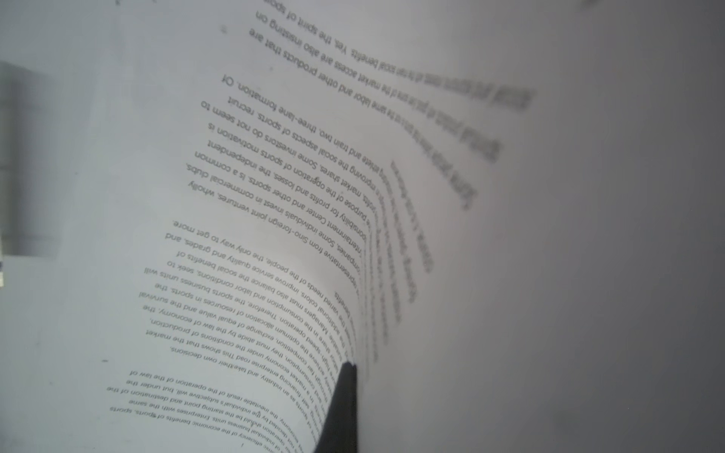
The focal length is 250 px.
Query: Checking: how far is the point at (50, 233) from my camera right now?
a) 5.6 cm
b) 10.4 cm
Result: b
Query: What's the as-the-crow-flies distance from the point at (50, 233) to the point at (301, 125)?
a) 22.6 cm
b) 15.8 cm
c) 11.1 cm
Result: c
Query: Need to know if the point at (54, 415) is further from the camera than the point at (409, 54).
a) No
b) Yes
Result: b
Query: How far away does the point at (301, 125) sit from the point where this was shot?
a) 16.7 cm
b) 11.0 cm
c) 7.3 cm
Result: b
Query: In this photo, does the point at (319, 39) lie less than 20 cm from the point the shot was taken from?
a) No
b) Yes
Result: b
